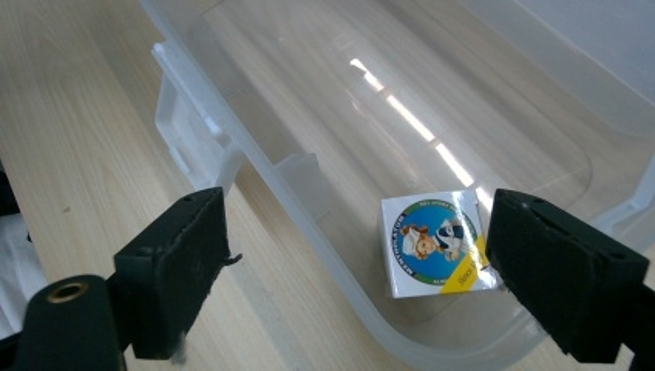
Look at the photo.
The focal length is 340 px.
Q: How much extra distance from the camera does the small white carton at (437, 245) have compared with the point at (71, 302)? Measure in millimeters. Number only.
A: 90
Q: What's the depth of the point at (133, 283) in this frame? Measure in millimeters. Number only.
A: 63
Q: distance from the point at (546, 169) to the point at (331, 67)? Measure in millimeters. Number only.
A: 170
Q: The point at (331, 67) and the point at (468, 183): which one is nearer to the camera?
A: point at (468, 183)
